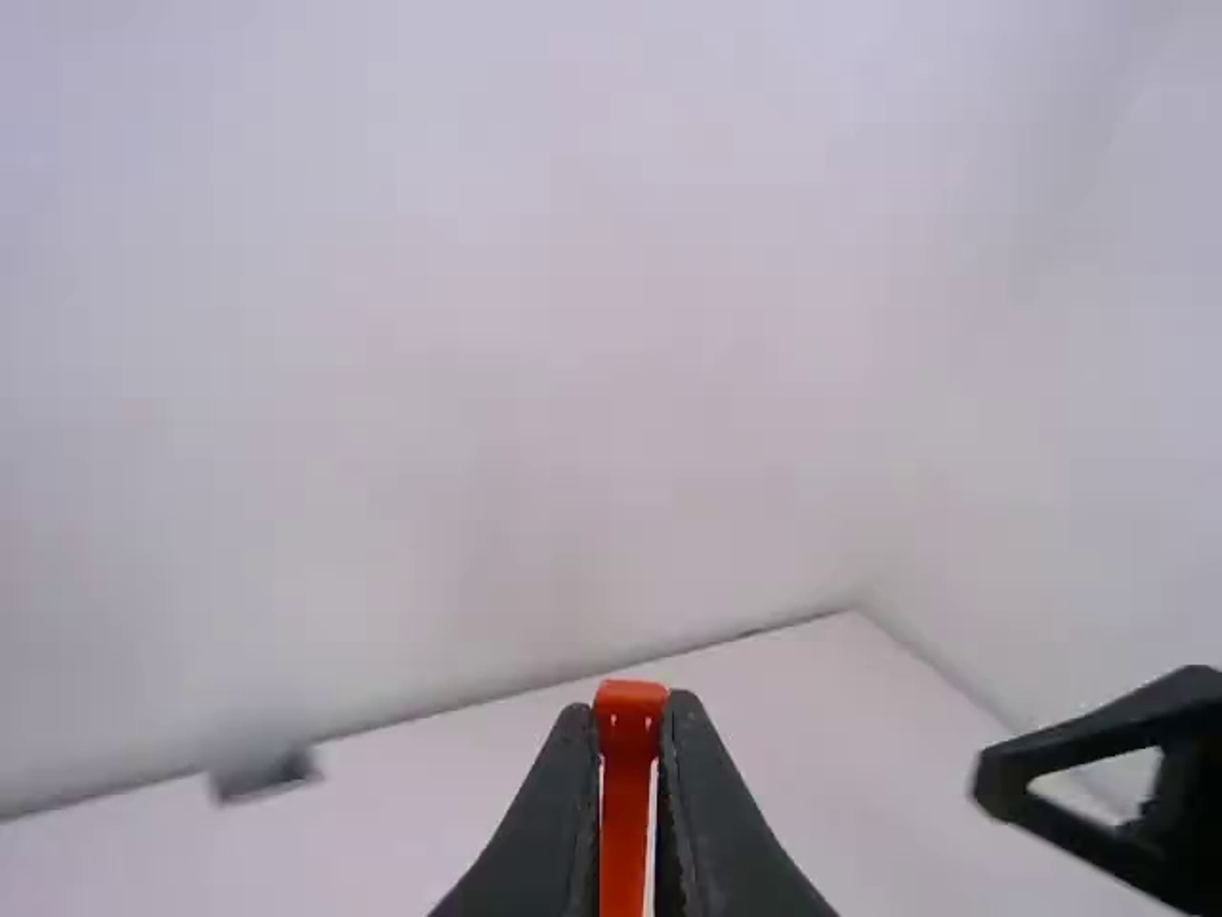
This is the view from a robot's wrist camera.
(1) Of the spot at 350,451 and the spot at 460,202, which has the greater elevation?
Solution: The spot at 460,202 is higher.
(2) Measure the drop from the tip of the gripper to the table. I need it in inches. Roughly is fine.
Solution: I'd estimate 14 inches.
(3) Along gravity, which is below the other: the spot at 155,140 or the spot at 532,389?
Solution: The spot at 532,389 is lower.
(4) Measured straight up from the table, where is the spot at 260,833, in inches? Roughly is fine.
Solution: It's 0 inches up.
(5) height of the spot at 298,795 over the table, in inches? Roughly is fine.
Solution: It's 0 inches up.
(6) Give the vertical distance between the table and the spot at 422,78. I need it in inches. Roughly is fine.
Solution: Its height is 17 inches.
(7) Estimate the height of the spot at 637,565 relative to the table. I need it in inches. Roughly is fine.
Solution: It's 5 inches up.
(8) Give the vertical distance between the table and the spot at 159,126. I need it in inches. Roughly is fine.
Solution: It's 15 inches up.
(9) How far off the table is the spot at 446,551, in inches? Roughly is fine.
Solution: It's 6 inches up.
